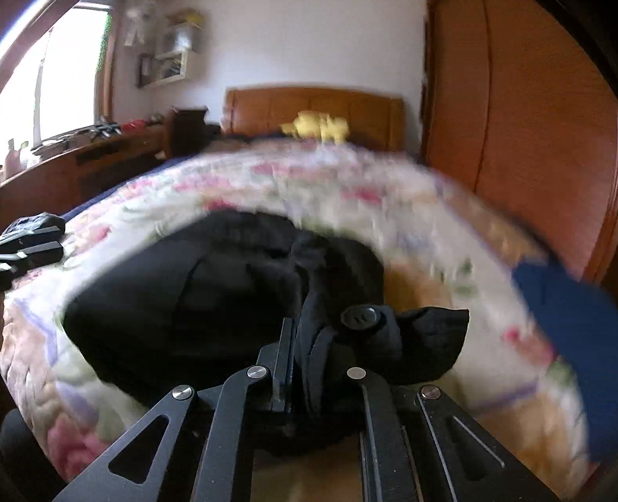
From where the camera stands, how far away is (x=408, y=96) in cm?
154.1

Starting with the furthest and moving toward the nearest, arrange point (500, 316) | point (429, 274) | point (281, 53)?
point (281, 53) → point (429, 274) → point (500, 316)

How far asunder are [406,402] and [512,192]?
76.2 centimetres

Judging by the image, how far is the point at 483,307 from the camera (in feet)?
0.867

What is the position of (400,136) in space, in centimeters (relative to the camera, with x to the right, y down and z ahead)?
(68.6, -86.6, 165.1)

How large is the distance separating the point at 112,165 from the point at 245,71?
47.60 inches

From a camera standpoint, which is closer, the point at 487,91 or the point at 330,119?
the point at 487,91

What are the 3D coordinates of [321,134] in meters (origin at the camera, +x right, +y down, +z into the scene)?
(0.082, -0.763, 1.514)

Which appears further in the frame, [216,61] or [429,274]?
[216,61]

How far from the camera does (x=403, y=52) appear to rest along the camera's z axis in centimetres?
136.9

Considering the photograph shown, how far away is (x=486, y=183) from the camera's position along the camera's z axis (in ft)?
2.216

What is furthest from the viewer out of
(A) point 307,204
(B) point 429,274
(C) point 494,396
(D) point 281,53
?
(D) point 281,53

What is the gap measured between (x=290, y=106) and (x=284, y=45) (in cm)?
56.1

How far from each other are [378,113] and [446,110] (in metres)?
0.703

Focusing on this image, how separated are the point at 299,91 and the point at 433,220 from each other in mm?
1588

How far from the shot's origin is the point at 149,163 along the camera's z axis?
1504mm

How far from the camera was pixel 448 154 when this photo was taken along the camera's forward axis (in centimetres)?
99.9

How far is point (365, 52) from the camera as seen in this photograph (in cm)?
141.4

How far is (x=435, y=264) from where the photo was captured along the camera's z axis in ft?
1.186

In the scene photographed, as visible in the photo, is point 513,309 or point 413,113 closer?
point 513,309

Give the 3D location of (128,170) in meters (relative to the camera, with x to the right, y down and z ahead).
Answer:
(-1.250, -0.567, 1.331)

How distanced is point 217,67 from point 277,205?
180.9cm

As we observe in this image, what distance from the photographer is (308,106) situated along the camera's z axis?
1.617 meters
